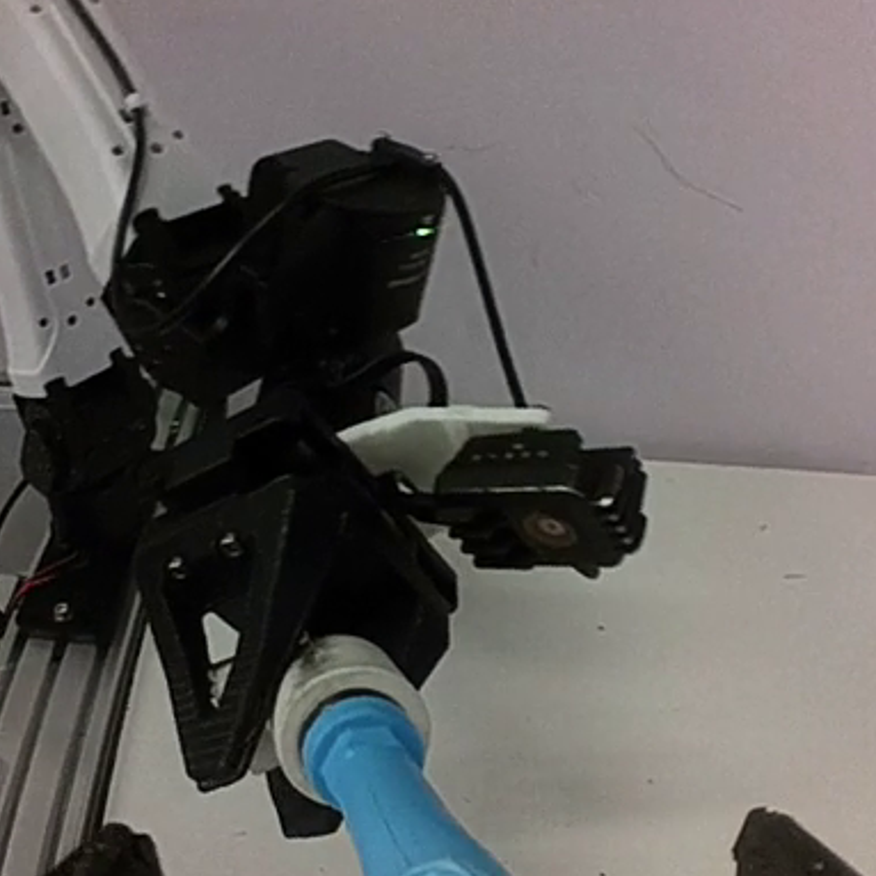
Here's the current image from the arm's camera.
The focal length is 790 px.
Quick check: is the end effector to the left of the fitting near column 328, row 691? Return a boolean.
False
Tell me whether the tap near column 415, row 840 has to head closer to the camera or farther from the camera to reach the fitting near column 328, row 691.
farther
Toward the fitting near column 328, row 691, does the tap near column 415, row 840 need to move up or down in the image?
up
